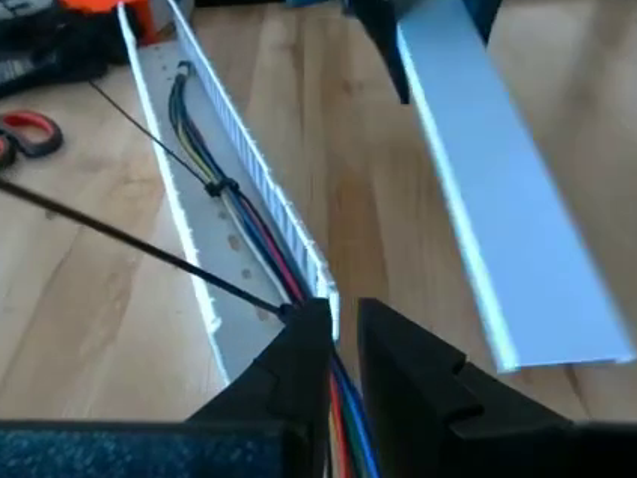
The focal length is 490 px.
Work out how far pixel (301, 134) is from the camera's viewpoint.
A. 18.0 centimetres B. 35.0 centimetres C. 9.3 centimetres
B
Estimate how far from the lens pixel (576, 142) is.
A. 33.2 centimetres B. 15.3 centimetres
A
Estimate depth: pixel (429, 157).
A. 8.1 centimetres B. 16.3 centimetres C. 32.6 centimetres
C
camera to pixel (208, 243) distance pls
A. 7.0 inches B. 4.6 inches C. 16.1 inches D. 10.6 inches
D
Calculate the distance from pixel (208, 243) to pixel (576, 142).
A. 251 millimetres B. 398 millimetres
A
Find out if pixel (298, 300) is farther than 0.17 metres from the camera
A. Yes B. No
A
